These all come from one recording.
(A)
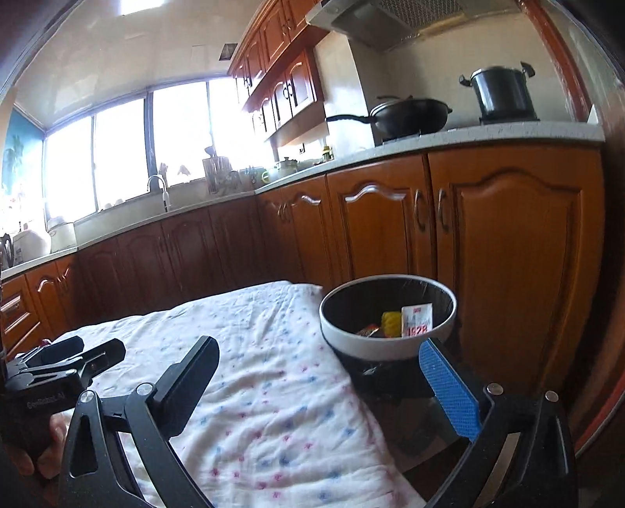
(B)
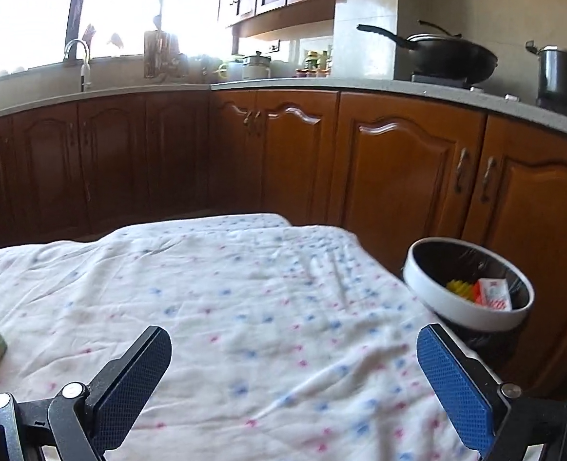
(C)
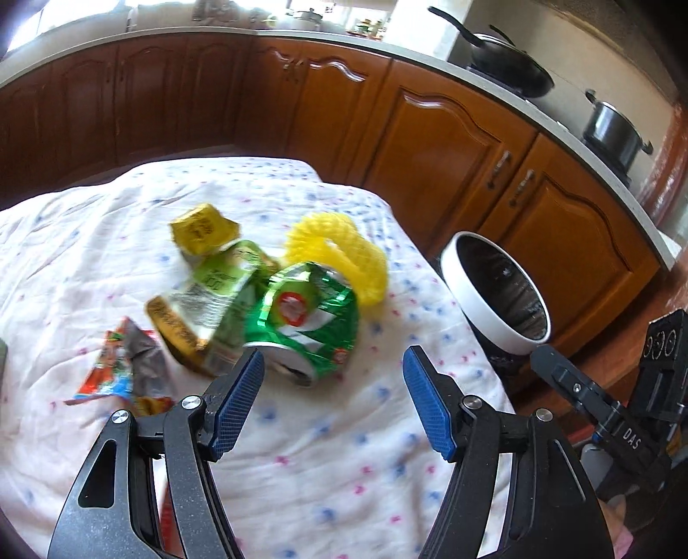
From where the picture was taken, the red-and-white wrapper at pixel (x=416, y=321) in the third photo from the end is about 0.307 metres away.
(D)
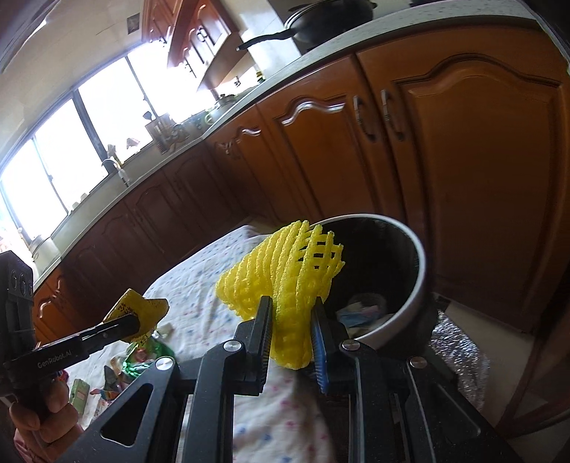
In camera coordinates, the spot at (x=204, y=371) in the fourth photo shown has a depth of 0.060 metres.
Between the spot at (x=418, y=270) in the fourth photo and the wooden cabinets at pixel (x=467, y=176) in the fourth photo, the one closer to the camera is the spot at (x=418, y=270) in the fourth photo.
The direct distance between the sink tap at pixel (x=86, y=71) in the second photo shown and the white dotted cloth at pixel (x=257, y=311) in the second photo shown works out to 1.794 metres.
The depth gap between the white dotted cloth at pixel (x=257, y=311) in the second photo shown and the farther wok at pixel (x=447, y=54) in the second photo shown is 0.389 metres.
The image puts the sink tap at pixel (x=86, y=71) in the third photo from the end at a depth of 1.283 metres.
